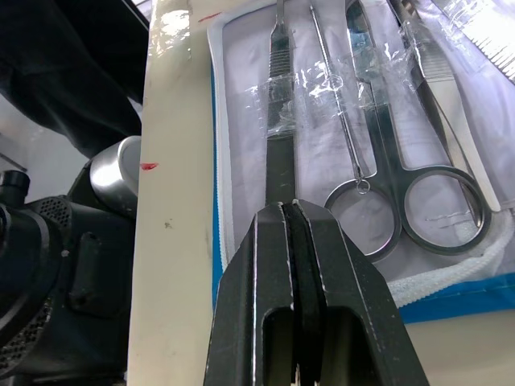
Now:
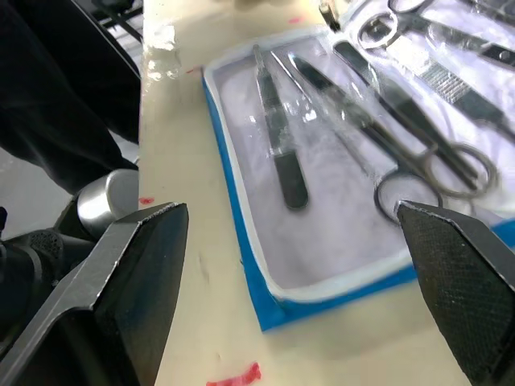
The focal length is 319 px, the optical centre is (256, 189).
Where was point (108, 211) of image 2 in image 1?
[120, 178]
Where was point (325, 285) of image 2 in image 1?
hidden
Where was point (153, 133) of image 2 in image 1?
[156, 91]
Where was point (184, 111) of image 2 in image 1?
[192, 66]
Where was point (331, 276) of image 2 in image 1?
hidden
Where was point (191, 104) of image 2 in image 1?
[199, 58]
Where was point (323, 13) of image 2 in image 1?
out of view
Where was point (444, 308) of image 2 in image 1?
on the gripper
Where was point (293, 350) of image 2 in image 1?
hidden
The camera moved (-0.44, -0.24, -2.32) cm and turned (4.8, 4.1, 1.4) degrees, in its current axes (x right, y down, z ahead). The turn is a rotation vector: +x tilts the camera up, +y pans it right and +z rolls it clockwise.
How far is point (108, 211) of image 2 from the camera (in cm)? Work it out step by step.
In image 1: (120, 178)
Lens distortion: small
With the camera's turn undone = (120, 178) rotated by (-4.8, -4.1, -1.4) degrees = (92, 209)
Parallax in x = 92 − 108 = -16 px
Pixels from centre = 92 − 256 = -164 px
Depth = (focal length × move right − pixels from centre × move ahead) ÷ parallax = (319 × (-0.44) − (-164) × (-2.32)) ÷ (-16) = (-140.36 − 380.48) ÷ (-16) = -520.84 ÷ (-16) = 32.6 cm
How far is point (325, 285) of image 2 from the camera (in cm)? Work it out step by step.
In image 1: hidden, so can't triangulate
Depth by eye ≈ 11.3 cm
